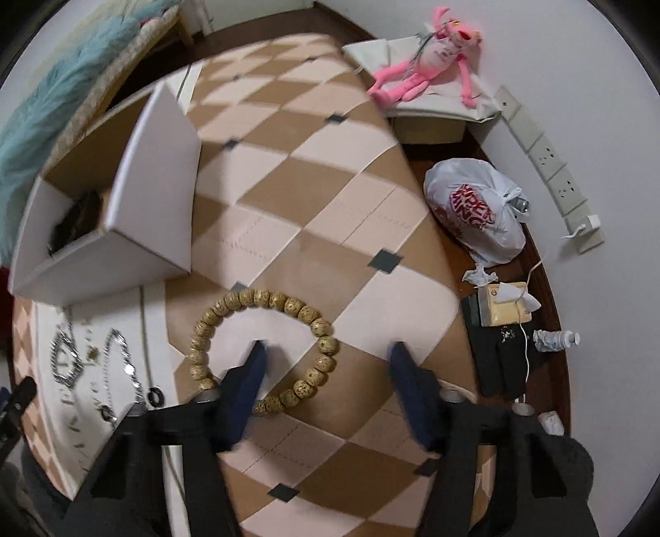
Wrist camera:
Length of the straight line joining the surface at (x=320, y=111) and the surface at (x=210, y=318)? 17.0 cm
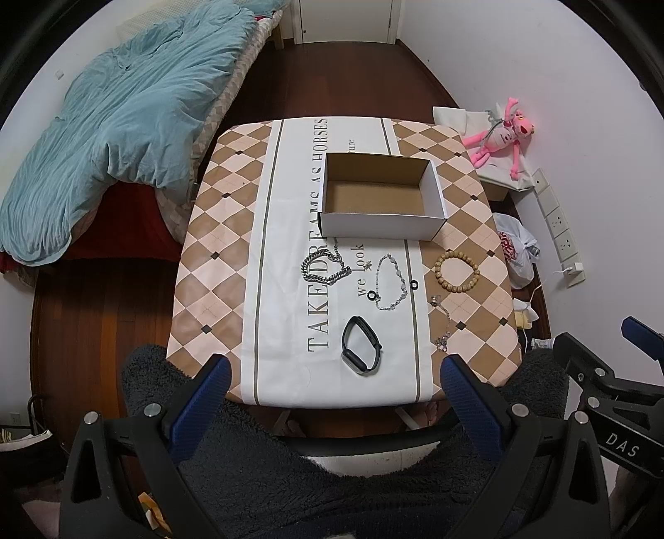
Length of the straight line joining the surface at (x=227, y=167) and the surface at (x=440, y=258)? 43.1 cm
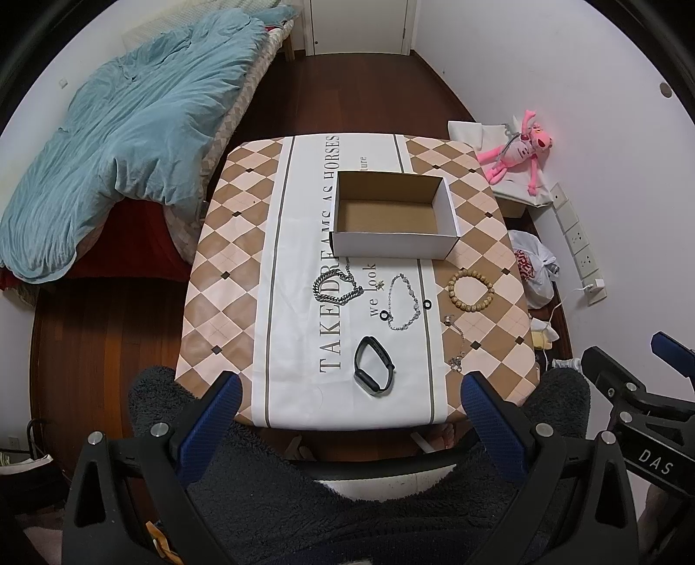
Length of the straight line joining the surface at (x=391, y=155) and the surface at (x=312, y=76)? 163.8 cm
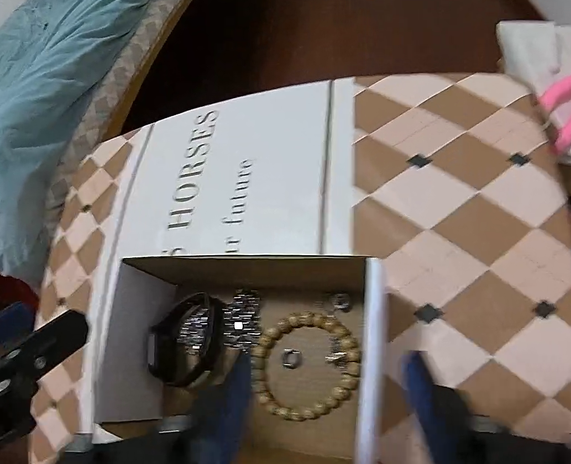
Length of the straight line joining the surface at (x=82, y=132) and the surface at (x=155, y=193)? 31.1 cm
